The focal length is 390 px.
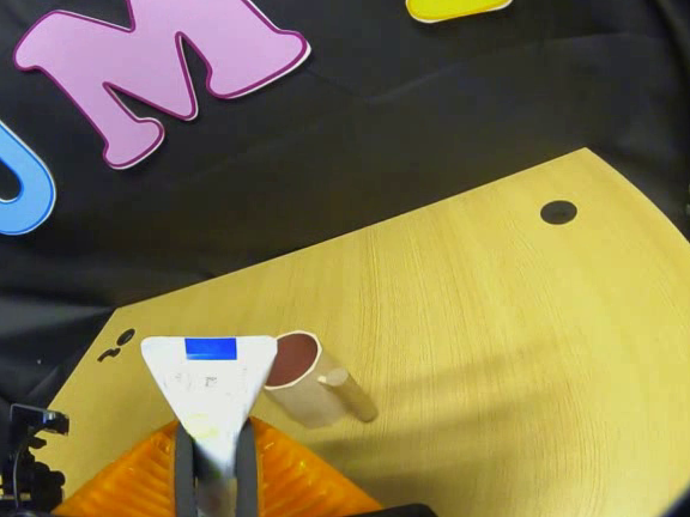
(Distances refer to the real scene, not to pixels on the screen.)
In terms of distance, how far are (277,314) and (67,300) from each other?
62.0cm

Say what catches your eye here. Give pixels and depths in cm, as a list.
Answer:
- cup (304, 378): 34.5 cm
- white toothpaste tube (209, 383): 12.6 cm

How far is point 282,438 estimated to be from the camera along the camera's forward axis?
0.393 feet

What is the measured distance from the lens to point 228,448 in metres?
0.112

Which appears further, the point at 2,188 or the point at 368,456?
the point at 2,188

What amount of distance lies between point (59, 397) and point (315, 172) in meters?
0.790

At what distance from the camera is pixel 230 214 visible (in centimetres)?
64.8

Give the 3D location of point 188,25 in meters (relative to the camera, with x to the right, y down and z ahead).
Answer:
(-0.177, -0.357, 0.395)

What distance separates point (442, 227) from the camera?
0.625 metres

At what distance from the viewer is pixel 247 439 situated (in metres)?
0.113

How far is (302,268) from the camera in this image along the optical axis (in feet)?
2.332

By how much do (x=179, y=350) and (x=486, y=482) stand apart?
31.7 cm

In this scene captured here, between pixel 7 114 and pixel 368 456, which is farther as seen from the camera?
pixel 7 114

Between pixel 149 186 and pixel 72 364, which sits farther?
pixel 72 364

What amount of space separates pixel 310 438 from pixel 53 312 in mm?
876

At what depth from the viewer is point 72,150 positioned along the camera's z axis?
0.491 m

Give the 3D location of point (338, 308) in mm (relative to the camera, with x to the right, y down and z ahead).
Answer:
(-8, 84, 578)

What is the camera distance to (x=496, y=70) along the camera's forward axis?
49.7 cm
